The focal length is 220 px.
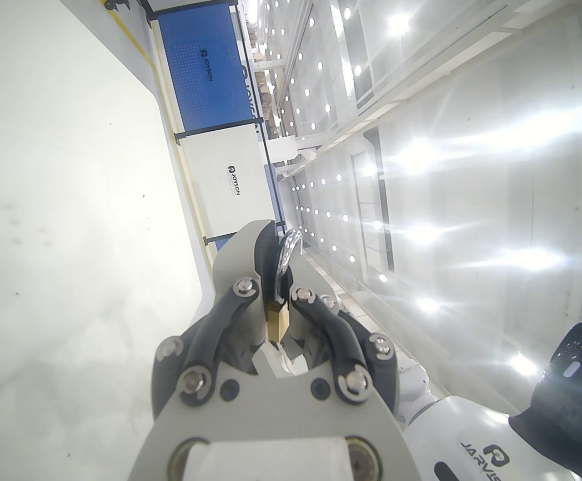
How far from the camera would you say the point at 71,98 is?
0.26m

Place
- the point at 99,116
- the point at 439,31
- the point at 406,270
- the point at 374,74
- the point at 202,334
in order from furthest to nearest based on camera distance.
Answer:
the point at 406,270 > the point at 374,74 > the point at 439,31 > the point at 99,116 > the point at 202,334

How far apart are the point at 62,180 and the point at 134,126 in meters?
0.26

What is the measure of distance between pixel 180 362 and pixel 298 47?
800.2cm

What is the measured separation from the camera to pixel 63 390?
185 mm

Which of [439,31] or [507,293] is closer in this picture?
[439,31]

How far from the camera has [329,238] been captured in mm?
7461

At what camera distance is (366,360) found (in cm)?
7.3

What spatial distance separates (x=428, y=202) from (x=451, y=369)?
348.1cm

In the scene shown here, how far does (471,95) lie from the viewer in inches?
121.45

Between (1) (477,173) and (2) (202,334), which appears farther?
(1) (477,173)

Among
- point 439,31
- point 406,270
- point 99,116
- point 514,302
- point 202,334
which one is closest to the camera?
point 202,334

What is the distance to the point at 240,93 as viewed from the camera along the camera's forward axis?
102.91 inches

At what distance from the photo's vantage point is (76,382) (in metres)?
0.20

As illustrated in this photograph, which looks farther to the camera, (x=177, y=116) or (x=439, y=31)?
(x=439, y=31)

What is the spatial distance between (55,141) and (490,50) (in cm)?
480.9

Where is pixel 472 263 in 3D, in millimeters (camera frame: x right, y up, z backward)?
(3292, -413, -3628)

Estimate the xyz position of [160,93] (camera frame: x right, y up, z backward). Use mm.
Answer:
(-1433, 1716, -2450)

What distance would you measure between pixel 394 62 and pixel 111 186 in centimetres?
510.4

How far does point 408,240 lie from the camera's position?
4.67 meters

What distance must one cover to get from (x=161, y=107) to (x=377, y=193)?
4.58 m

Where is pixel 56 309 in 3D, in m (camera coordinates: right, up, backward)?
(-0.220, -0.067, -0.195)

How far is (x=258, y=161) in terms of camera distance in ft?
9.24
